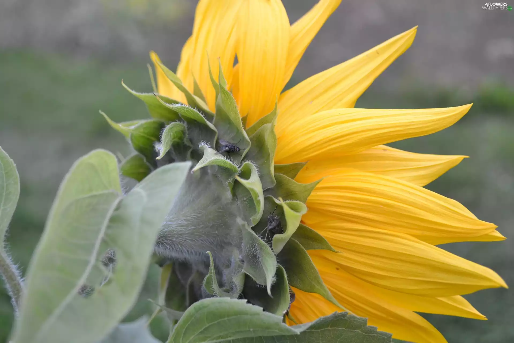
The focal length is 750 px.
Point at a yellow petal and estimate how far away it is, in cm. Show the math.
Pixel: (392, 208)
Edges: (312, 191), (496, 227)
Span in pixels = √((496 - 312)² + (227 - 191)²) = 187 px
True span ≈ 5.7 cm
Depth = focal length · true span / span in pixels = 750 · 5.7 / 187 = 22.9 cm
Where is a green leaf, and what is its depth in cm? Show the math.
Pixel: (230, 120)
Edges: (220, 65), (240, 160)
Span in pixels = √((240 - 220)² + (160 - 65)²) = 97 px
True span ≈ 3.0 cm
Depth = focal length · true span / span in pixels = 750 · 3.0 / 97 = 23.2 cm
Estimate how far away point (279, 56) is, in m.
0.249
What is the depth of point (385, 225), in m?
0.231
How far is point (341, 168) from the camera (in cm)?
24.0
